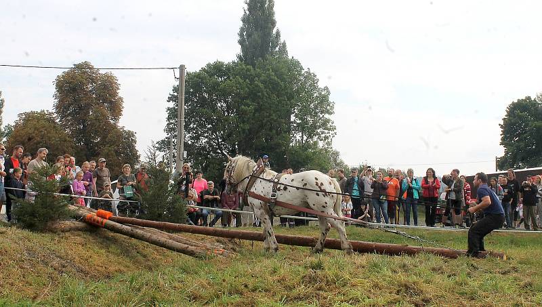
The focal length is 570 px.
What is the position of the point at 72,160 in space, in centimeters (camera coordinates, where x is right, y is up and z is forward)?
(-597, -20, 1709)

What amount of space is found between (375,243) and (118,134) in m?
41.4

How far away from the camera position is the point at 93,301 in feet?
26.6

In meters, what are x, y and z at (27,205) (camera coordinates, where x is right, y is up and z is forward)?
(-5.43, -1.15, 12.68)

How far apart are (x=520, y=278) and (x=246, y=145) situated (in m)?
44.1

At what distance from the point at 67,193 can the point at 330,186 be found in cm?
748

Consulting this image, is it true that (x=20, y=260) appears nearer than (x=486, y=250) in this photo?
Yes

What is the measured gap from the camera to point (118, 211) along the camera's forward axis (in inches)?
687

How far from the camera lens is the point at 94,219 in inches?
545

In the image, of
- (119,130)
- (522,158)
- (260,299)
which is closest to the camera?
(260,299)

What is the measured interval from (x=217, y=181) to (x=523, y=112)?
141ft

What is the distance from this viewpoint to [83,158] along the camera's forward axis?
4991cm

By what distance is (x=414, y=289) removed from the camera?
8016mm

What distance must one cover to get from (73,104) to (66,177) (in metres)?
40.3

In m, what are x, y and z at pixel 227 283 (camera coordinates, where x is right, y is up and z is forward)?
(-0.64, -1.94, 8.51)

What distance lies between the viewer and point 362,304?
24.5 feet

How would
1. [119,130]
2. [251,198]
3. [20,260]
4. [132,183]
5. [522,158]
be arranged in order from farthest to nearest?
[522,158] → [119,130] → [132,183] → [251,198] → [20,260]

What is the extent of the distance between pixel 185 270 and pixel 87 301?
7.82ft

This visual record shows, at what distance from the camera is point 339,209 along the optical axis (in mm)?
12805

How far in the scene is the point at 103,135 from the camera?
50906mm

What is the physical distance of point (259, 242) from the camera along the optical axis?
16359 millimetres

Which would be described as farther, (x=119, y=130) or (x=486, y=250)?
(x=119, y=130)

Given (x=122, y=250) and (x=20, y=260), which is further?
(x=122, y=250)
